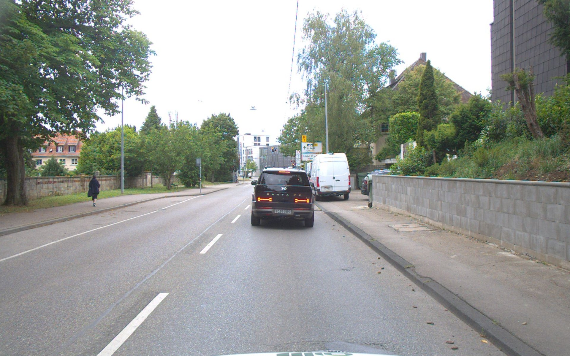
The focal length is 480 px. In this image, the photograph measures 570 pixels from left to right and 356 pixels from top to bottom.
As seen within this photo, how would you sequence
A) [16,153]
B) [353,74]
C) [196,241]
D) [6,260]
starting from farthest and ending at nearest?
[353,74] > [16,153] > [196,241] > [6,260]

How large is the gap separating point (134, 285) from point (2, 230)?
10306mm

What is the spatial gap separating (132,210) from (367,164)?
25282mm

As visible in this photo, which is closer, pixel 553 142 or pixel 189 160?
pixel 553 142

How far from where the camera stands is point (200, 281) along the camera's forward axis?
22.4ft

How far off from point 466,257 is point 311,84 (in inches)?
1479

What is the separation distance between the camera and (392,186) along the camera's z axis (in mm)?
17476

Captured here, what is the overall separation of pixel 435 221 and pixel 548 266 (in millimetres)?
5758

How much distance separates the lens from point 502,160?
12639 mm

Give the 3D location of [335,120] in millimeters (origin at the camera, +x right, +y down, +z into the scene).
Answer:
(4091, -4594, 42577)

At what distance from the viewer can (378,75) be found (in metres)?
43.1

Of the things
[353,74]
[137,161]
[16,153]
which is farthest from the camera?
[137,161]

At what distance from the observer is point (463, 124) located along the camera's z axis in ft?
55.9

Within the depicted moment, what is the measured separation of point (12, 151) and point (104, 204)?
17.3 feet

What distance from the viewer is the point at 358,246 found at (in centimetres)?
1066

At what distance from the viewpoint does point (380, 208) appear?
19035mm

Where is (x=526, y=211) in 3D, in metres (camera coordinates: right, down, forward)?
(4.01, 0.60, 8.11)

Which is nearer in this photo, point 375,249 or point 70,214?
point 375,249

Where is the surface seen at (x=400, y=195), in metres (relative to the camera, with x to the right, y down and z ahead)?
(3.77, 0.64, 16.29)

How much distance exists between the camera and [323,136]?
4285 centimetres

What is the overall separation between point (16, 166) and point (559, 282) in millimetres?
24367

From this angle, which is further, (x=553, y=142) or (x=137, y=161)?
(x=137, y=161)

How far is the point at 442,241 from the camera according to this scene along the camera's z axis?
9.79m
